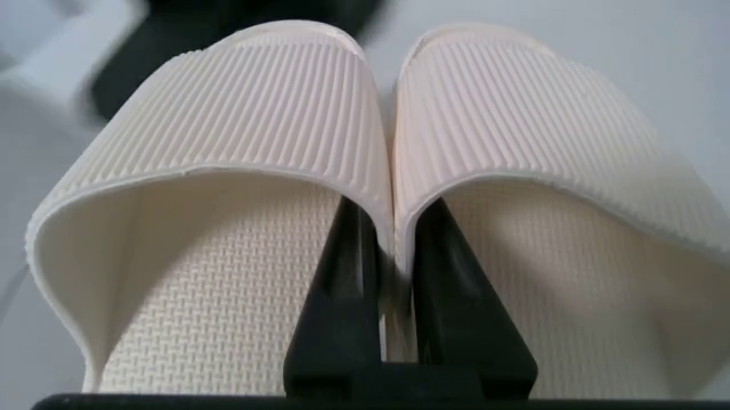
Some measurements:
1. How far is the spot at pixel (557, 38) away from the spot at pixel (713, 157) in meters?
0.142 m.
2. What's the distance from my viewpoint to the spot at pixel (371, 46) in meters?
0.302 m.
3. Could you estimate how far the spot at pixel (557, 38) is from the camera in meters?
0.306 m.
